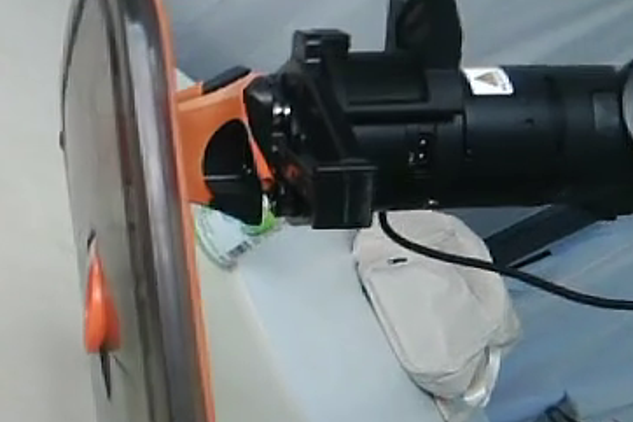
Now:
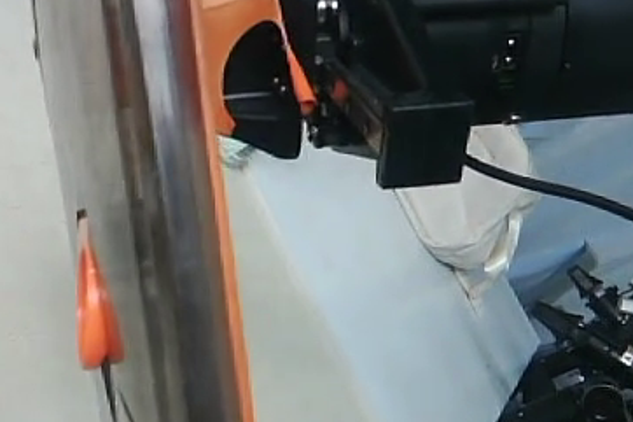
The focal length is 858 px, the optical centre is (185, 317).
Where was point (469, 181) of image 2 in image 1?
[451, 314]
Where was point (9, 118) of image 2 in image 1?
[19, 188]
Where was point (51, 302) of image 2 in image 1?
[44, 351]
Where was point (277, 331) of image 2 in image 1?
[257, 420]
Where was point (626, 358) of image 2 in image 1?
out of view
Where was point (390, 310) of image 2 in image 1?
out of view
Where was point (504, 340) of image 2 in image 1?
out of view
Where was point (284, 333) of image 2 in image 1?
out of view
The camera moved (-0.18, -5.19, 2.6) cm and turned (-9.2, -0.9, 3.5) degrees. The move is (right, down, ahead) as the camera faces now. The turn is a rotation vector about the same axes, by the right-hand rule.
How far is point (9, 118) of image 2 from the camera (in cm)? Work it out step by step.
Same point in image 1: (19, 188)
Lens distortion: small
With the camera's turn undone = (19, 188) rotated by (9.2, 0.9, -3.5) degrees = (15, 54)
Parallax in y = 54 - 118 = -64 px
Pixels from centre = 54 - 317 = -263 px
Depth = (focal length * move down - pixels from centre * move ahead) / parallax = (858 * (-5.19) - (-263) * 2.6) / (-64) = (-4453.02 - (-683.8)) / (-64) = -3769.22 / (-64) = 58.9 cm
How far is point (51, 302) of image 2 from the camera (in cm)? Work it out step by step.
Same point in image 1: (44, 351)
Lens distortion: small
With the camera's turn undone = (44, 351) rotated by (9.2, 0.9, -3.5) degrees = (55, 221)
Parallax in y = 221 - 302 = -81 px
Pixels from centre = 221 - 317 = -96 px
Depth = (focal length * move down - pixels from centre * move ahead) / parallax = (858 * (-5.19) - (-96) * 2.6) / (-81) = (-4453.02 - (-249.6)) / (-81) = -4203.42 / (-81) = 51.9 cm
